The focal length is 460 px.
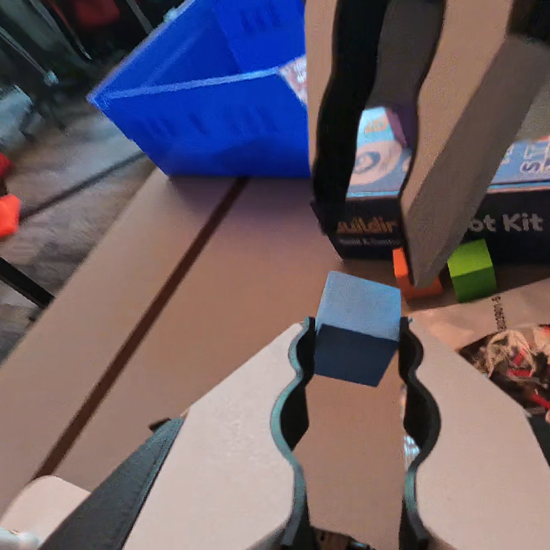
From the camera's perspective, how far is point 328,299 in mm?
142

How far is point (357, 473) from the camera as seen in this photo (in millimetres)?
231

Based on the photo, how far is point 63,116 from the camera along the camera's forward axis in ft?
13.798

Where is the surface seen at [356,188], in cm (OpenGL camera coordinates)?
(5.6, 5.2, -31.1)

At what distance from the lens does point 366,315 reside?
0.455 feet

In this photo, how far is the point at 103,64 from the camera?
4.315 m

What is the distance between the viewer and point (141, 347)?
410 millimetres

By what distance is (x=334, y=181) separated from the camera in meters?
0.165

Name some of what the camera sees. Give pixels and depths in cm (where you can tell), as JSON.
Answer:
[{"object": "orange cube", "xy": [430, 290]}, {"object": "green cube", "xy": [472, 269], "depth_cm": 25.9}, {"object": "blue cube", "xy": [356, 337], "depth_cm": 13.4}, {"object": "brown table", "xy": [165, 300], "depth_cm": 44.3}]

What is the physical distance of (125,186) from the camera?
2739mm

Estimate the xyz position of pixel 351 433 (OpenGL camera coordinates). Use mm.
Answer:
(45, -94, -251)
